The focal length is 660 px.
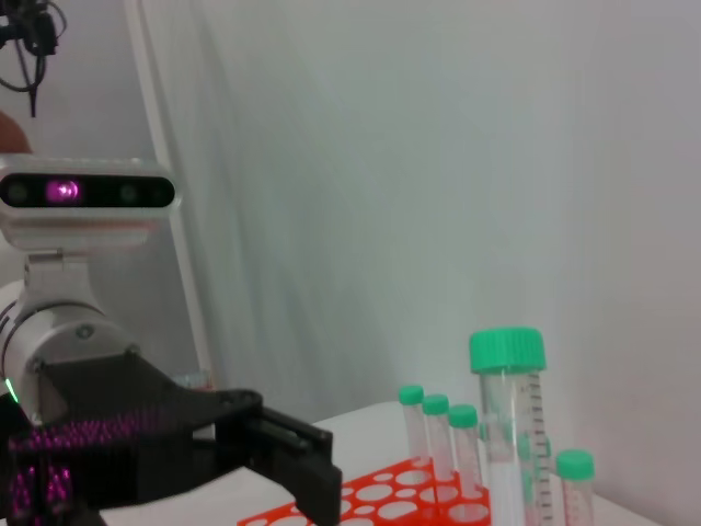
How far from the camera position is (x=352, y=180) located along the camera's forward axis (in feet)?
2.85

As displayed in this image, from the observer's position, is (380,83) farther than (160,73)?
No

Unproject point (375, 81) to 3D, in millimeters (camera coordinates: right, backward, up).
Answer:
(20, -781, 215)

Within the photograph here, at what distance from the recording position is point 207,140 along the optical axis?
1.35m

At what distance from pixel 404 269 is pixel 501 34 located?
30.3 cm

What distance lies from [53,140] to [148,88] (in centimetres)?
26.0

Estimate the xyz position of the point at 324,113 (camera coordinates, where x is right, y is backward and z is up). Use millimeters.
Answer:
(-45, -903, 206)

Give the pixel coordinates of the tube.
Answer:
[506, 439]

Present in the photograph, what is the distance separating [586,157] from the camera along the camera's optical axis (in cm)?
54.2

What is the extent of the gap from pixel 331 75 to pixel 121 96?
3.247ft

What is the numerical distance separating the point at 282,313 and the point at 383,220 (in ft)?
1.35

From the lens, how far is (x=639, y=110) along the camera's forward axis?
1.622ft

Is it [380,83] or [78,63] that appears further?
[78,63]

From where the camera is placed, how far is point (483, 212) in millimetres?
660

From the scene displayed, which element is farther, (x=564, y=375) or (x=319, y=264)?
(x=319, y=264)

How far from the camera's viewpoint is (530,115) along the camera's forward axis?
0.58 meters

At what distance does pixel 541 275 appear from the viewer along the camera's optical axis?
0.61 m

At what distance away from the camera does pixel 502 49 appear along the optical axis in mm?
596

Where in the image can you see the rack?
(378,499)
